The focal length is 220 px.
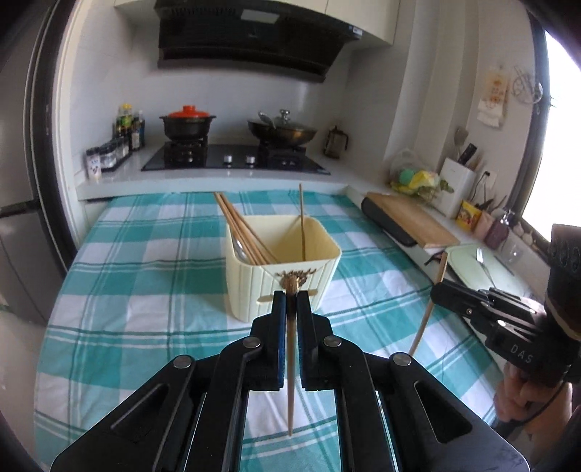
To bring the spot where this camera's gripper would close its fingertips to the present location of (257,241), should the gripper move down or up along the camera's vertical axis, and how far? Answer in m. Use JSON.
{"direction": "up", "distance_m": 0.033}

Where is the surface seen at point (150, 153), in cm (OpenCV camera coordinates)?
(-63.3, -39.9, 83.5)

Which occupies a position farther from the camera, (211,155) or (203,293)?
(211,155)

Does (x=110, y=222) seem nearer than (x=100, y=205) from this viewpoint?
Yes

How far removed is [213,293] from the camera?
1.235 feet

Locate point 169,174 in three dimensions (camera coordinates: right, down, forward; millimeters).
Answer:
(-398, -221, 652)

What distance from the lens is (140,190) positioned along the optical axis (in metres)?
0.600

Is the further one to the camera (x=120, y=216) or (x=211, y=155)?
(x=211, y=155)

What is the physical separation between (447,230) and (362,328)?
61.1cm

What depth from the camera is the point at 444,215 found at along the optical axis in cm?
82.8

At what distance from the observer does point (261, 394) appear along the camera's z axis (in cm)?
24.6

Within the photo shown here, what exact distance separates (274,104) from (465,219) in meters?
1.130

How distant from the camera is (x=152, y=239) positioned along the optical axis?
0.458 metres

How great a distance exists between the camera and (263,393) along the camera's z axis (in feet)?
0.813

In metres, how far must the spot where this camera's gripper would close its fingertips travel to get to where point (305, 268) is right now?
0.175

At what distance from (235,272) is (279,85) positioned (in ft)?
3.792

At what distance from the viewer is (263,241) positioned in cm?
40.2

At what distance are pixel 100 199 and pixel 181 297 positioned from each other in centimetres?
56.3

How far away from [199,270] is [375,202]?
57.8 cm

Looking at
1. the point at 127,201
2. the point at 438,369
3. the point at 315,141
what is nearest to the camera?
the point at 438,369

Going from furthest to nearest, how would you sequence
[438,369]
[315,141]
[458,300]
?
[315,141] > [438,369] > [458,300]

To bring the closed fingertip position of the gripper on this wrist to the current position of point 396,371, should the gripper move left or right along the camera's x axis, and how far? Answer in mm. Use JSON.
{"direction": "right", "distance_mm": 38}

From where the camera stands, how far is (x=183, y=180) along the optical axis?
640mm

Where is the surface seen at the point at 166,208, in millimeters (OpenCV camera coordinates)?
(-353, -91, 575)

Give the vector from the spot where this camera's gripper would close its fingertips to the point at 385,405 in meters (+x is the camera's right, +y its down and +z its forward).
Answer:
(0.035, 0.024, -0.072)

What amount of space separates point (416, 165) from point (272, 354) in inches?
41.13

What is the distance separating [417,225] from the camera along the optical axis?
59.8cm
